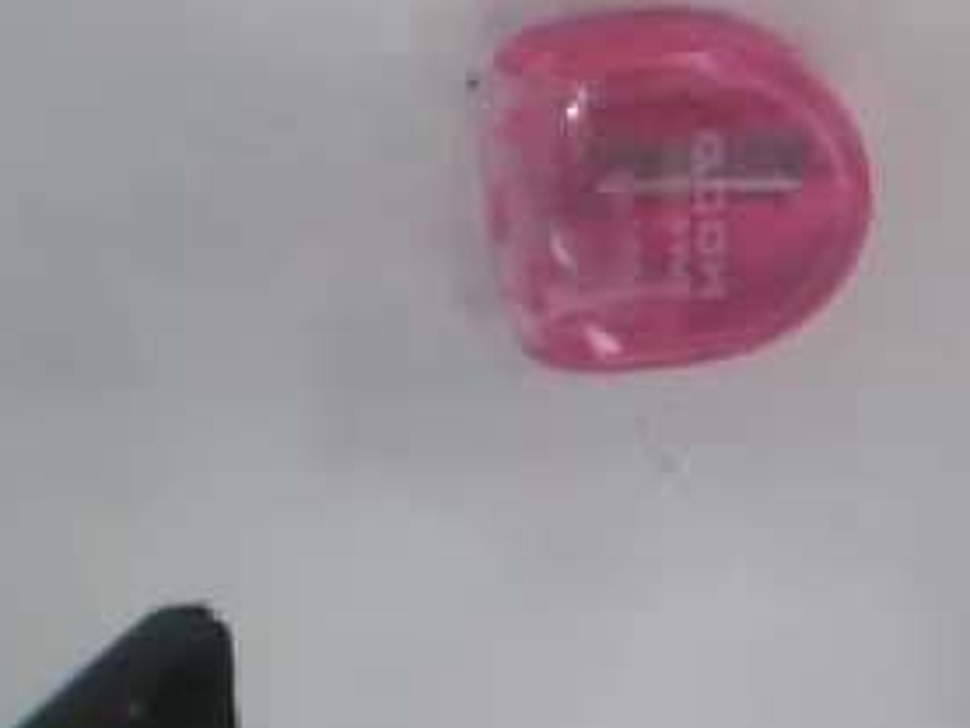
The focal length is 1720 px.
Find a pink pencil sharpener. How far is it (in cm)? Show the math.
Pixel: (677, 173)
Edges: (490, 205), (866, 165)
Size in pixels = √((866 − 490)² + (205 − 165)²) = 378 px
Actual size ≈ 4.0 cm
Depth = focal length × actual size / size in pixels = 1720 × 4.0 / 378 = 18.2 cm
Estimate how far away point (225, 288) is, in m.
0.195
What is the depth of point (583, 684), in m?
0.221
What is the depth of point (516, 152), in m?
0.181
